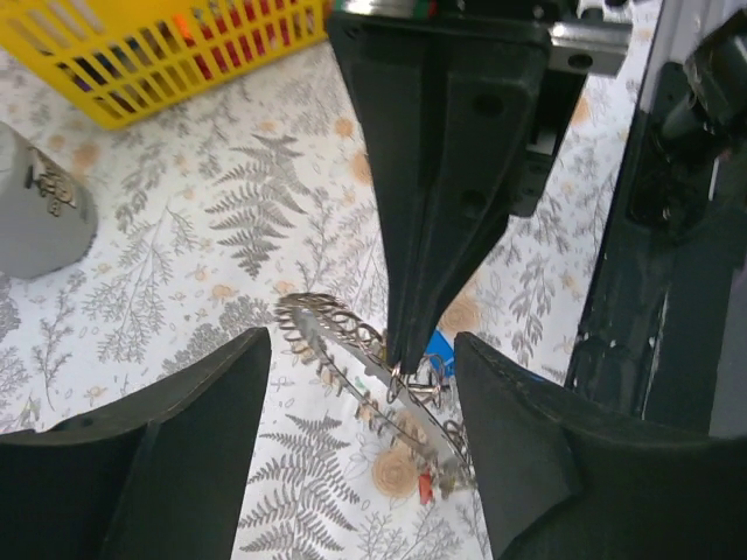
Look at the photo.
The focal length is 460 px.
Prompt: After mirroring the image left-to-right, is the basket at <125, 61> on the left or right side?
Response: right

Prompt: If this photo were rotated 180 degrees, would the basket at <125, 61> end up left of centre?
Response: no

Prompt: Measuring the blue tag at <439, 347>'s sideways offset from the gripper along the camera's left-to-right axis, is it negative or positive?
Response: positive

